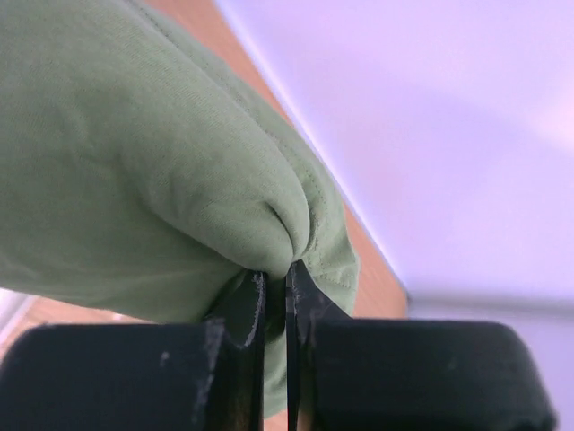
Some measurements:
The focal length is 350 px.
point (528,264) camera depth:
78.6 cm
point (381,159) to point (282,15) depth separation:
14.6 cm
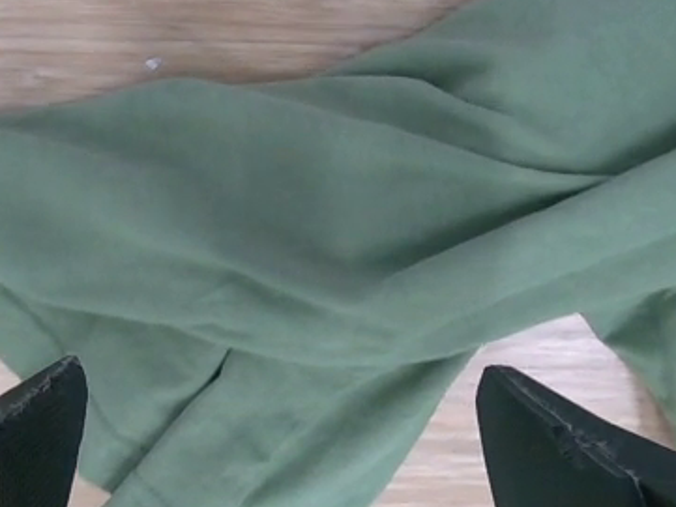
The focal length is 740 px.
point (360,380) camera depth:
25.1 cm
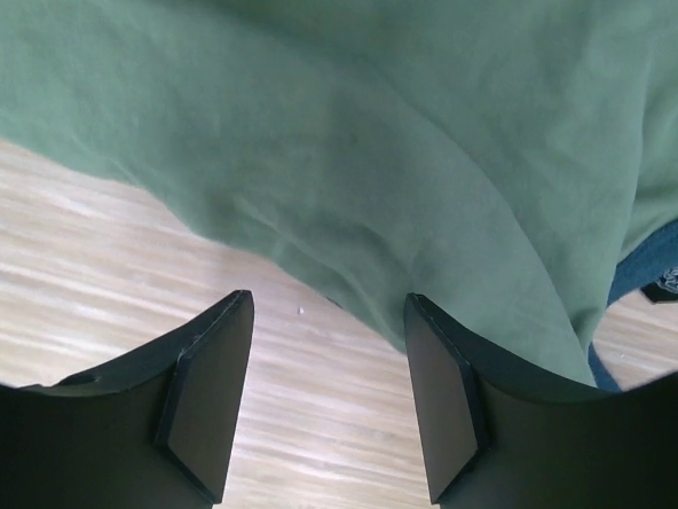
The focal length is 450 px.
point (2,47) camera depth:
12.7 cm
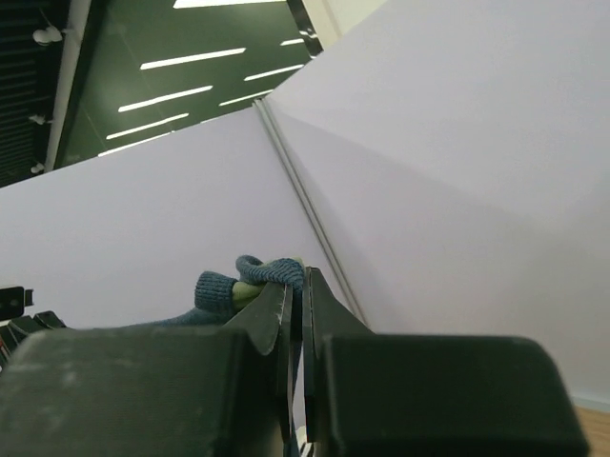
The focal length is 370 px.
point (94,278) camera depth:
80.1 cm
